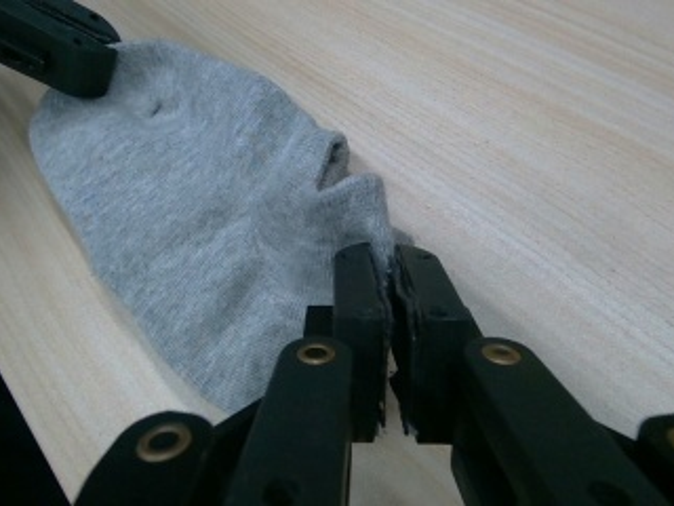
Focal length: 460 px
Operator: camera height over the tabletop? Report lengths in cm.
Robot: about 12.7 centimeters
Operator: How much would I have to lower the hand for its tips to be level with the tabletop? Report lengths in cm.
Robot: about 2.2 centimeters
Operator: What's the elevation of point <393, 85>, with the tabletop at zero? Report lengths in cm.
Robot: about 0.0 centimeters
